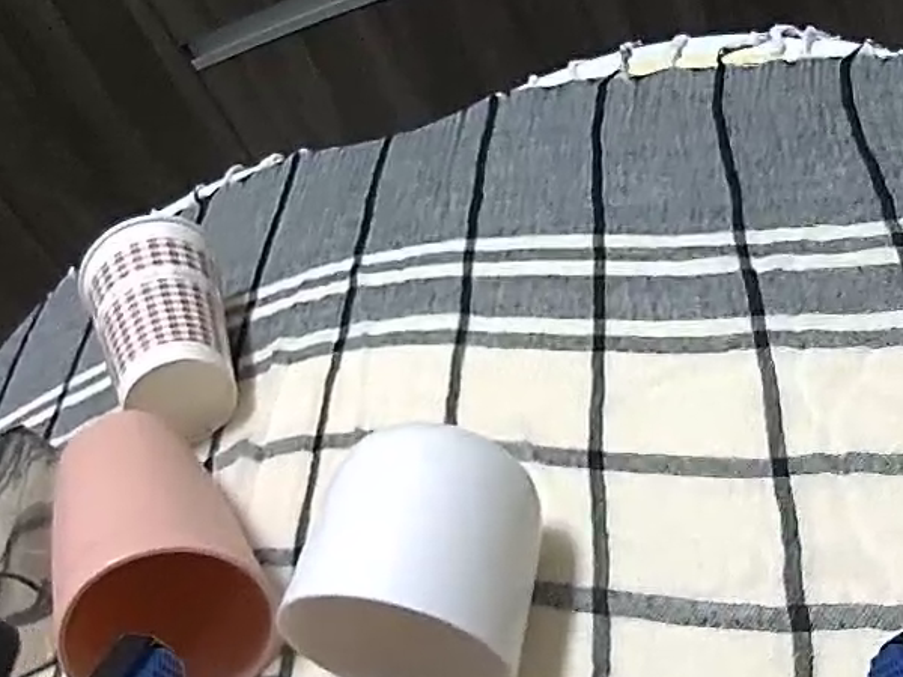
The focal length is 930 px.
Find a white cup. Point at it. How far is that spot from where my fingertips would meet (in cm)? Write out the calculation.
Where the fingertips would meet: at (533, 644), depth ~ 12.9 cm
White cup: at (416, 575), depth ~ 22.8 cm
Ahead = object depth - fingertip depth = 22.8 - 12.9 = 9.9 cm
Right of the fingertips ~ -2.9 cm
Down from the fingertips ~ 1.0 cm
Straight-line distance = sqrt(ahead**2 + right**2 + down**2) = sqrt(9.9**2 + (-2.9)**2 + 1.0**2) = 10.4 cm
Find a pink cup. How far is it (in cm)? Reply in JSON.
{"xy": [148, 540], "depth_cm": 25.9}
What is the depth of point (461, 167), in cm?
46.0
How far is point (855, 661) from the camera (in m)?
0.231
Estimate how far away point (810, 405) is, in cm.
29.2
